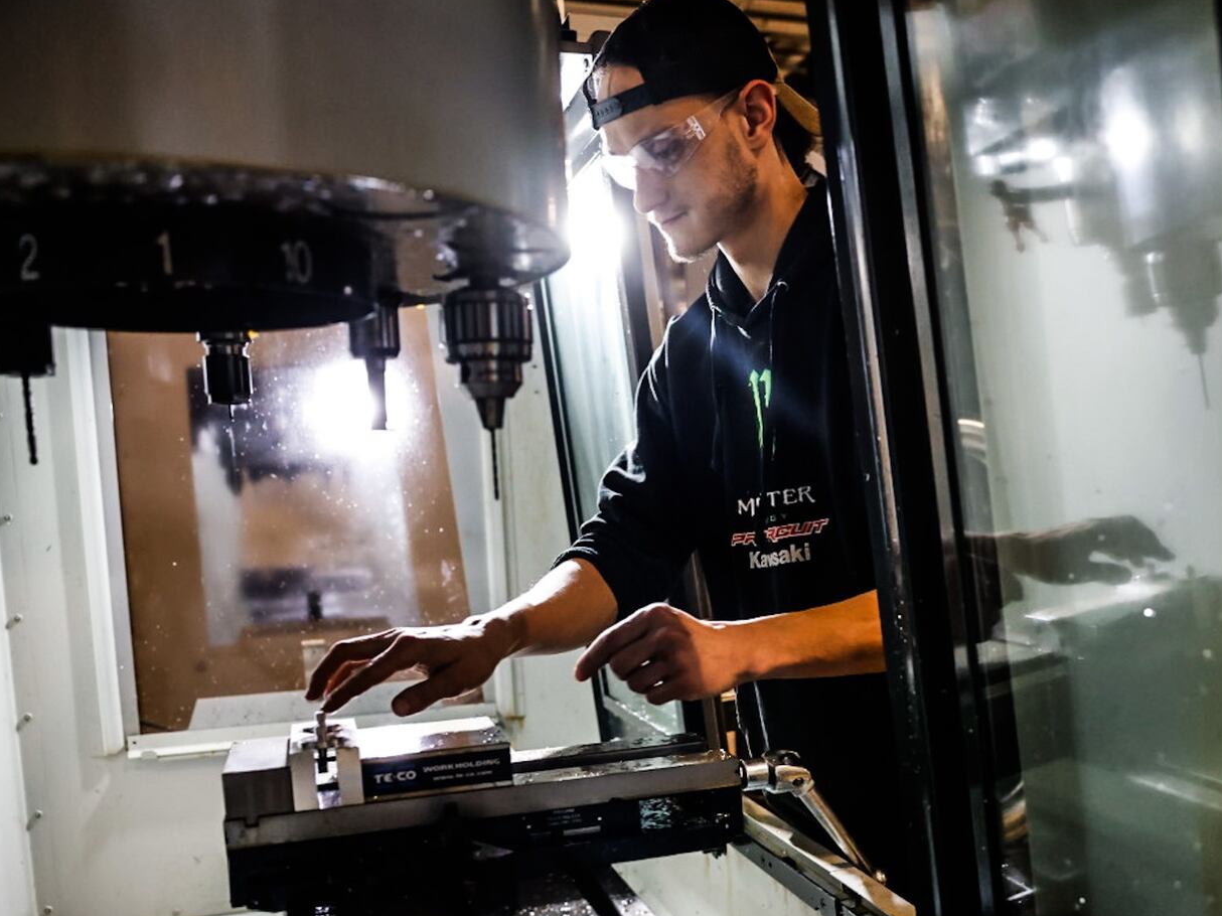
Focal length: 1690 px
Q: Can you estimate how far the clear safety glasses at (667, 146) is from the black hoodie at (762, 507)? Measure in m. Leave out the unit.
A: 0.3
